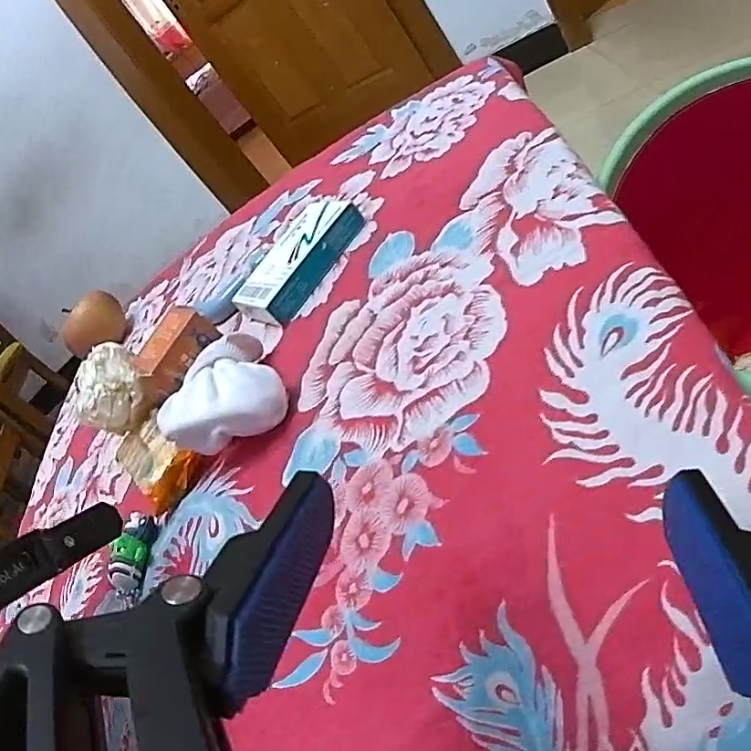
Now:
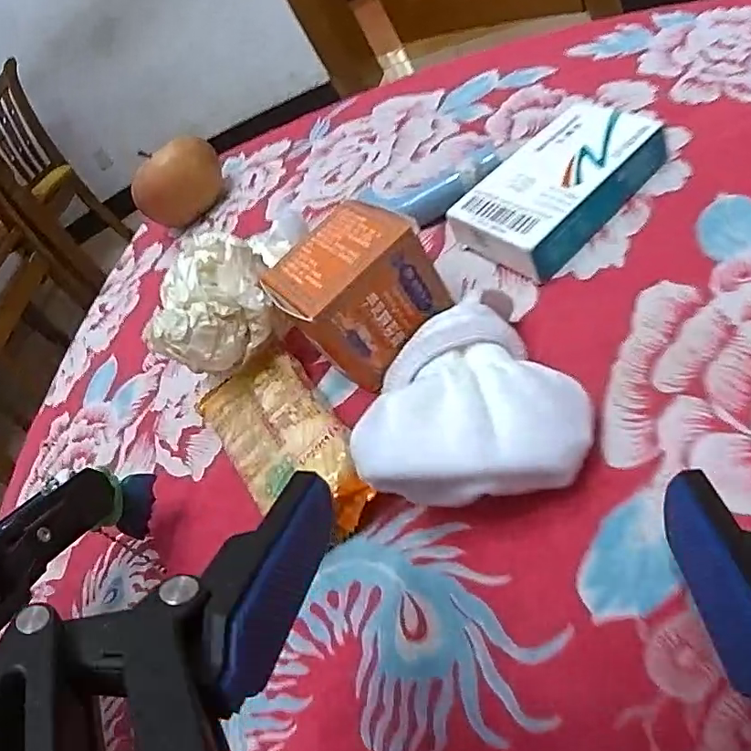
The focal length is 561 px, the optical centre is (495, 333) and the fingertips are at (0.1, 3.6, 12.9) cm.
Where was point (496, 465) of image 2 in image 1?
[218, 414]
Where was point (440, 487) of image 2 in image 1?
[202, 437]
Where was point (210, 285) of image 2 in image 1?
[103, 372]
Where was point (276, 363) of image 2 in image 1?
[151, 414]
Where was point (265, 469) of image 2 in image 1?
[140, 466]
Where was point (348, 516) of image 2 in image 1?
[182, 478]
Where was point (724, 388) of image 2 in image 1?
[362, 351]
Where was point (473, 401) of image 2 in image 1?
[209, 387]
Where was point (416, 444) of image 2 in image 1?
[181, 415]
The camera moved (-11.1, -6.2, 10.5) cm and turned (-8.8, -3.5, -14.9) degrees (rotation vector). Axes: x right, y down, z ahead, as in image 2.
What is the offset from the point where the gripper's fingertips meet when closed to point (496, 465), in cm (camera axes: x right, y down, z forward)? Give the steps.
In image 1: (218, 414)
Lens distortion: too large to triangulate
Depth ≈ 13.2 cm
Right of the camera = (x - centre x) · depth / focal length = (496 - 495) · 13.2 / 561 = 0.0 cm
Down from the camera = (y - centre y) · depth / focal length = (465 - 333) · 13.2 / 561 = 3.1 cm
Offset = (right, down, depth) - fingertips = (0.0, 3.1, 13.2) - (0.1, 3.6, 12.9) = (-0.1, -0.5, 0.3) cm
If I closed now, would that point be between the fingertips? yes
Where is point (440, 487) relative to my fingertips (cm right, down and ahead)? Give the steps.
In image 1: (202, 437)
Lens distortion: noticeable, but triangulation still works here
With the camera's turn undone = (202, 437) rotated by (8.8, 3.5, 14.9) degrees = (240, 278)
Parallax in y = 278 - 487 = -209 px
Pixels from centre = 278 - 333 = -55 px
Depth = (focal length · move down - pixels from centre · move ahead) / parallax = (561 · (-6.2) - (-55) · 10.5) / (-209) = (-3478.2 - (-577.5)) / (-209) = -2900.7 / (-209) = 13.9 cm
Right of the camera = (x - centre x) · depth / focal length = (440 - 495) · 13.9 / 561 = -1.4 cm
Down from the camera = (y - centre y) · depth / focal length = (487 - 333) · 13.9 / 561 = 3.8 cm
Offset = (right, down, depth) - fingertips = (-1.4, 3.8, 13.9) - (0.1, 3.6, 12.9) = (-1.5, 0.2, 1.0) cm
If I closed now, would that point be between the fingertips? maybe
